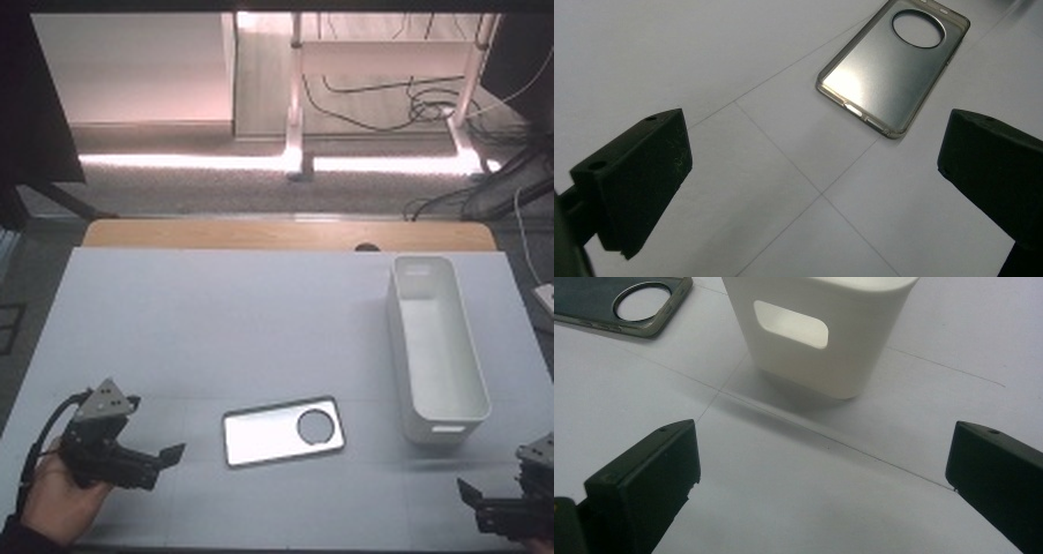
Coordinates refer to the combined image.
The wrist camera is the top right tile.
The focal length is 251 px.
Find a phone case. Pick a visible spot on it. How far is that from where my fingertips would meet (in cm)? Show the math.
Where the fingertips would meet: pixel (809, 127), depth ~ 10.8 cm
Phone case: pixel (892, 65), depth ~ 22.4 cm
Ahead = object depth - fingertip depth = 22.4 - 10.8 = 11.6 cm
Right of the fingertips ~ 7.9 cm
Down from the fingertips ~ -6.1 cm
Straight-line distance = sqrt(ahead**2 + right**2 + down**2) = sqrt(11.6**2 + 7.9**2 + (-6.1)**2) = 15.3 cm
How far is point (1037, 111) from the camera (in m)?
0.220
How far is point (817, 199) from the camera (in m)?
0.161
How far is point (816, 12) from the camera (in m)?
0.244
